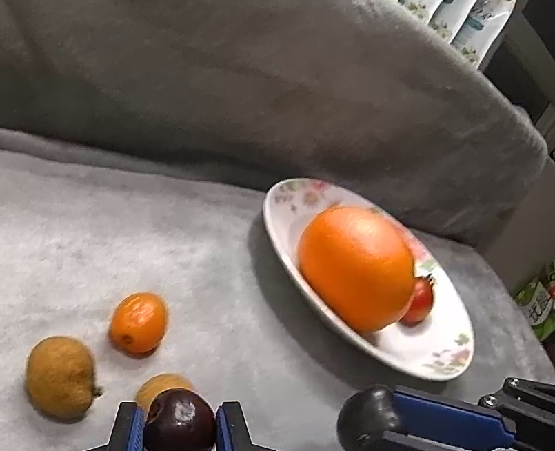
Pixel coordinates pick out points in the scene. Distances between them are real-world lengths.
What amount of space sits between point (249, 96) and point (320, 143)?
3.14 inches

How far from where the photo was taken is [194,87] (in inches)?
10.23

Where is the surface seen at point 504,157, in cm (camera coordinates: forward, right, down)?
(46.3, 28.0, -9.3)

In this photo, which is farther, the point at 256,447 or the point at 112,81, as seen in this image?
the point at 112,81

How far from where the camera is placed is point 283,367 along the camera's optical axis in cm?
20.5

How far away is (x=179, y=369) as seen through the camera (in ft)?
0.565

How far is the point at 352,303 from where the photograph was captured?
0.741 feet

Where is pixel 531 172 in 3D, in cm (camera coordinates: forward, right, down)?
(50.0, 34.8, -8.7)

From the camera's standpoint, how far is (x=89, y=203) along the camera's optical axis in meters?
0.227

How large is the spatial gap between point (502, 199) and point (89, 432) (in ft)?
1.793

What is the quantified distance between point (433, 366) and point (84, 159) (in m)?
0.260

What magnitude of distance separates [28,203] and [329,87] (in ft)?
0.709

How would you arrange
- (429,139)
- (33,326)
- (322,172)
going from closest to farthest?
(33,326)
(322,172)
(429,139)

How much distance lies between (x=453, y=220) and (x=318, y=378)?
351 mm

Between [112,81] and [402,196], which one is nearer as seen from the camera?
[112,81]

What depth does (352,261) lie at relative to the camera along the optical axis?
0.224 m

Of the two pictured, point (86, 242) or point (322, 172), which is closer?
point (86, 242)

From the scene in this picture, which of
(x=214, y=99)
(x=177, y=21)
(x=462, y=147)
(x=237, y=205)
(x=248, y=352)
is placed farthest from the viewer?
(x=462, y=147)

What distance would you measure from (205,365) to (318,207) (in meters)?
0.176

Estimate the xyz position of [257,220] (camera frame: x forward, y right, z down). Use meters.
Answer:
(0.303, -0.014, -0.004)

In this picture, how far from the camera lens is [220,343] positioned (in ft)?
0.643

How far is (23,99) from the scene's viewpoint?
223 mm

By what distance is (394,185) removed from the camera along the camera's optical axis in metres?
0.420
